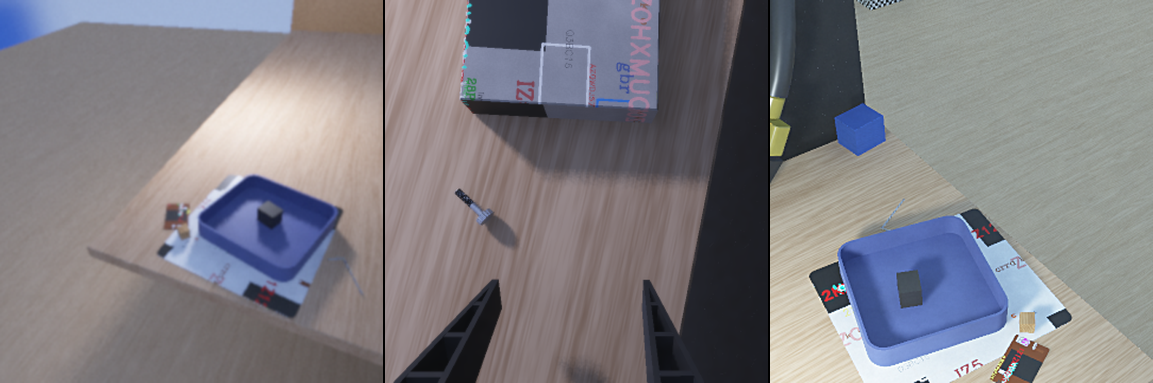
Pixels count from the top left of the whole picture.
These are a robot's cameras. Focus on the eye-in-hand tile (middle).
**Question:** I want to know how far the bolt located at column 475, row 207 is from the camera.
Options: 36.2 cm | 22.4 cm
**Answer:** 22.4 cm

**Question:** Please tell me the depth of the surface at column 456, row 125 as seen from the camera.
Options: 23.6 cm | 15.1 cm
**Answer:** 23.6 cm

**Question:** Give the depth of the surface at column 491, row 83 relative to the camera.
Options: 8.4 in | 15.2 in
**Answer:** 8.4 in

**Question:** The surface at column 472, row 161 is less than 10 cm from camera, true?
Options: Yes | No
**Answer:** No

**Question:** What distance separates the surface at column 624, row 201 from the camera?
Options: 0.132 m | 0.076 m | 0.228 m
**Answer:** 0.228 m

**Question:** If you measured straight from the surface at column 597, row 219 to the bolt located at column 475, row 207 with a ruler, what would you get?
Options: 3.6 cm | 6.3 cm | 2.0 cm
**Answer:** 6.3 cm

